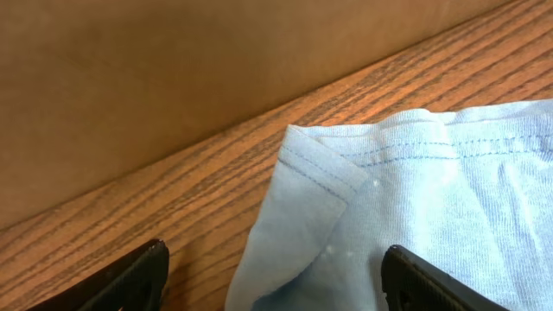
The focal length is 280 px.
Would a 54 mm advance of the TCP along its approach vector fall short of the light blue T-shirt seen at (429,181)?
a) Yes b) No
b) No
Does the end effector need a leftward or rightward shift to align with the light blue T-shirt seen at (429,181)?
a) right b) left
a) right
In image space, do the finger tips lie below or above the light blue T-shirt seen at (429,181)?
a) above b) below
b) below
